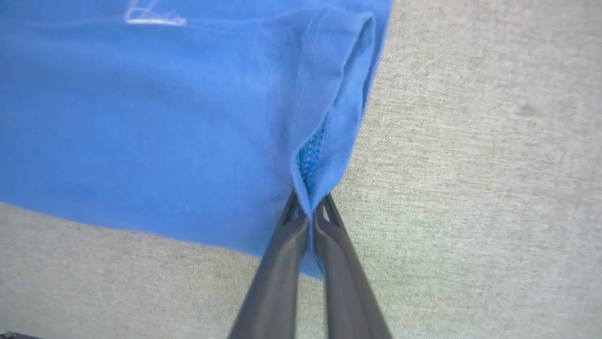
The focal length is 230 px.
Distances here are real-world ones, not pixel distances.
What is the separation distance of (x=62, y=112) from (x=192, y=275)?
94mm

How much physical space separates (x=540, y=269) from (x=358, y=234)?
89mm

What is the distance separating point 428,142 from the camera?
99mm

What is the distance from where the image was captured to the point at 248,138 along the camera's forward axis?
9.7 centimetres

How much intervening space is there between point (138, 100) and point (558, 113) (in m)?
0.18

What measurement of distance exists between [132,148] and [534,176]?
0.584 ft

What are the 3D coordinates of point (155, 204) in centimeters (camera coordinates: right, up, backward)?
(-6.6, -1.6, -10.4)

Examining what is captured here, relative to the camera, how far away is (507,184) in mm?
100

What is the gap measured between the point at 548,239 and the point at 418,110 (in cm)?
8.6

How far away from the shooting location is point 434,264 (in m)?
0.11

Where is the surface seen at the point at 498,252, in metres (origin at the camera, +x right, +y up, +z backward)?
(0.091, -0.039, -0.104)

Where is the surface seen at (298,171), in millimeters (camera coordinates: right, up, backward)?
(-1, -1, -92)

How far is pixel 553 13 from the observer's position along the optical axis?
0.313 feet

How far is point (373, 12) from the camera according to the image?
8.4 centimetres

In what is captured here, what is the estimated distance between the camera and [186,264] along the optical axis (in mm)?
111

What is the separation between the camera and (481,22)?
0.10 metres

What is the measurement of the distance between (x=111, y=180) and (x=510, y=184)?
0.585ft

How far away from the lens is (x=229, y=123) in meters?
0.10
